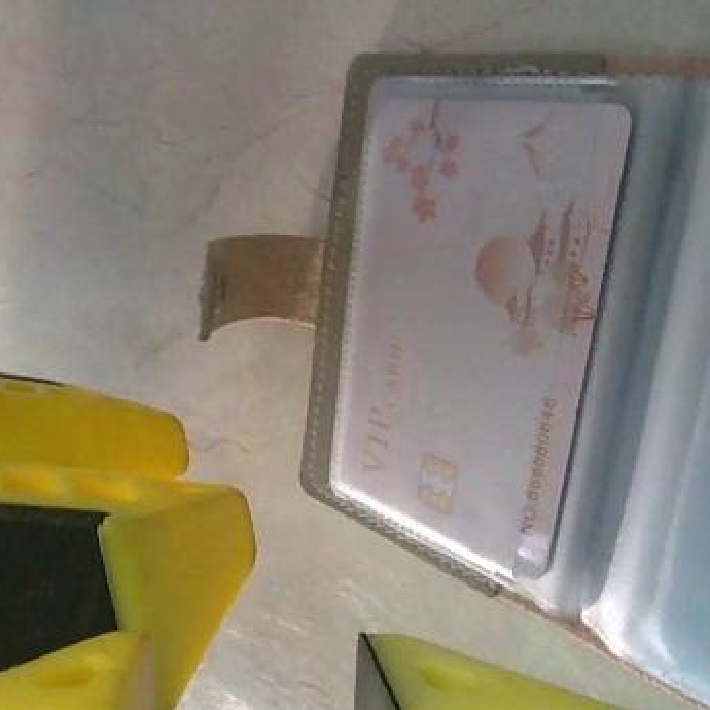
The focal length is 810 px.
Query: Length of the blossom-printed credit card (longest side)?
Result: That's around 89mm.
Query: What's the distance from my viewpoint to the blossom-printed credit card?
Result: Roughly 149mm.
